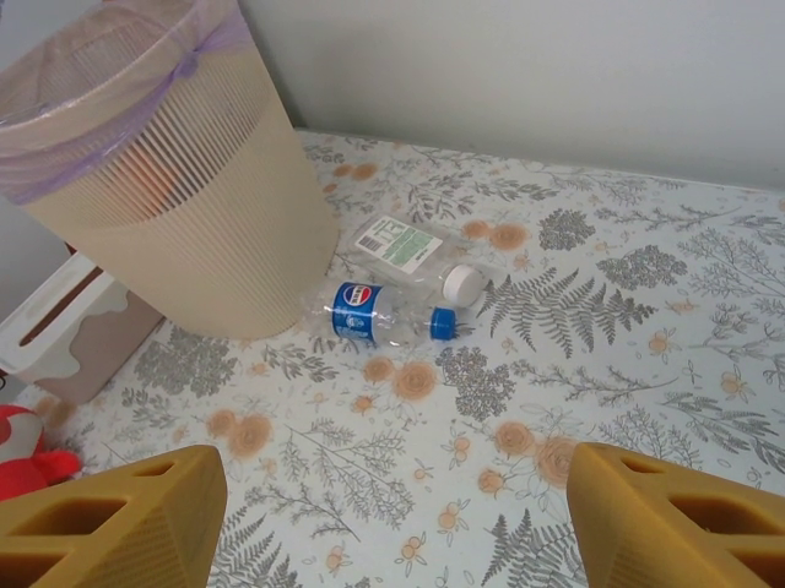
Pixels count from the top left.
**Question:** From the viewpoint of someone facing the lens, which side is the red toy at pixel 31,468 on when compared to the blue-labelled bottle at pixel 383,315, left or right?
**Answer:** Right

**Question:** Looking through the camera, which side of the red toy at pixel 31,468 does the blue-labelled bottle at pixel 383,315 sit on, right or left?
**Answer:** Right

